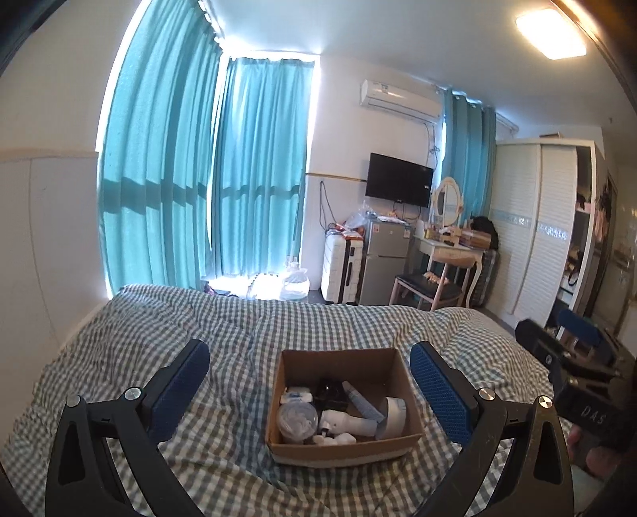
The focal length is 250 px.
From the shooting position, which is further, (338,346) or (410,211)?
(410,211)

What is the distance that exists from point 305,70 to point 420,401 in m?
2.74

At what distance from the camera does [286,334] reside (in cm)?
60.5

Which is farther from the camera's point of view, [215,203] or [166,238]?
[215,203]

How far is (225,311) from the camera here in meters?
0.69

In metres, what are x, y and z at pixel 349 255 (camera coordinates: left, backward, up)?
(-0.339, -2.016, 0.143)

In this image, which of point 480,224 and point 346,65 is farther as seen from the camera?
point 480,224

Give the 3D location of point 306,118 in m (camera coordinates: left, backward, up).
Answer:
(0.025, -2.066, 1.513)

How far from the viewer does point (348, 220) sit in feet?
7.61

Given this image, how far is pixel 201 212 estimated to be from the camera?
6.446 feet

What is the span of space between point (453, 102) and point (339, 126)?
58.68 inches

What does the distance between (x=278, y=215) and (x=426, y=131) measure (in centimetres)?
184.1

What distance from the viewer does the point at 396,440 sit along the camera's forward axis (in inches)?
10.06

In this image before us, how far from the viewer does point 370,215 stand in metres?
2.12

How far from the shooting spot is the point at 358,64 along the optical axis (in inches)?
70.88

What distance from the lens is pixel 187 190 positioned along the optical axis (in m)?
1.55

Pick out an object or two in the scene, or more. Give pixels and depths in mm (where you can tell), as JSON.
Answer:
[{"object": "white suitcase", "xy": [338, 271], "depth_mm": 2071}, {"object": "tube", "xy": [360, 400], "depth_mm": 405}, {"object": "clear round lid", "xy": [297, 418]}, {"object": "checked bed cover", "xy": [247, 326], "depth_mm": 637}, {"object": "open cardboard box", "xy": [338, 360], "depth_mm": 425}]

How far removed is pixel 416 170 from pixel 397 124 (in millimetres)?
516
